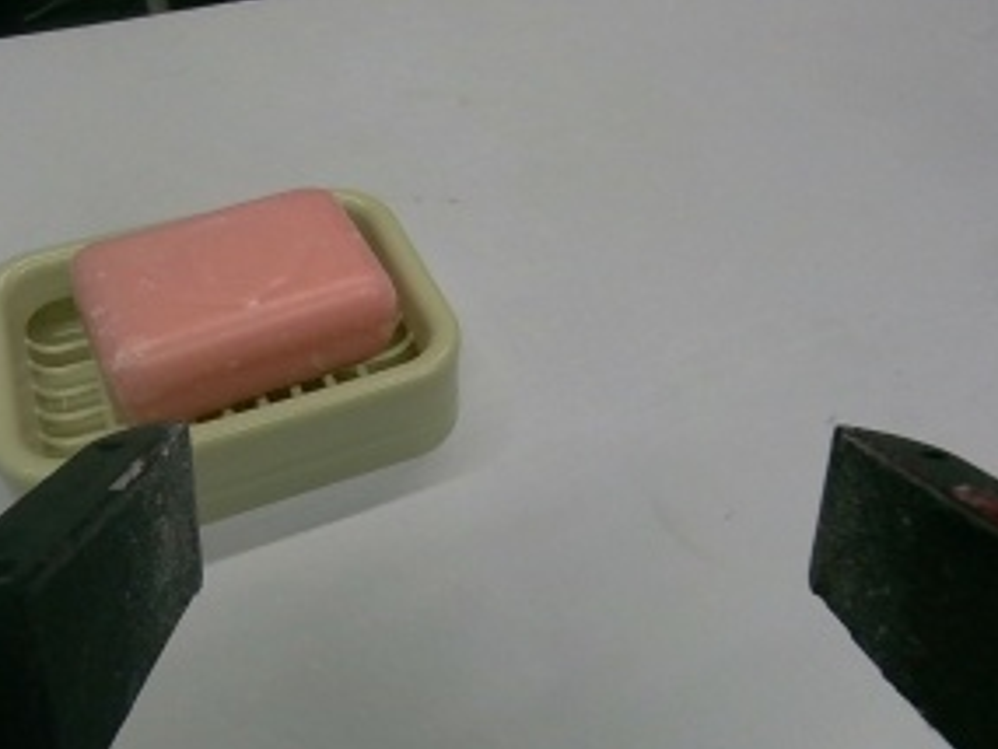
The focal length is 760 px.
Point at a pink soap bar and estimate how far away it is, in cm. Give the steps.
Location: (232, 299)
Endpoints: (95, 347), (374, 254)
Span in the image = √((374 − 95)² + (347 − 254)²) = 294 px
True span ≈ 7.4 cm
Depth = focal length × true span ÷ span in the image = 760 × 7.4 ÷ 294 = 19.1 cm
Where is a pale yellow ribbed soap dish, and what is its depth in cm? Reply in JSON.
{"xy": [334, 425], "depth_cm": 19.5}
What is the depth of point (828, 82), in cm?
36.4
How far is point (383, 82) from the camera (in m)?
0.339
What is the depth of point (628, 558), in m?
0.206
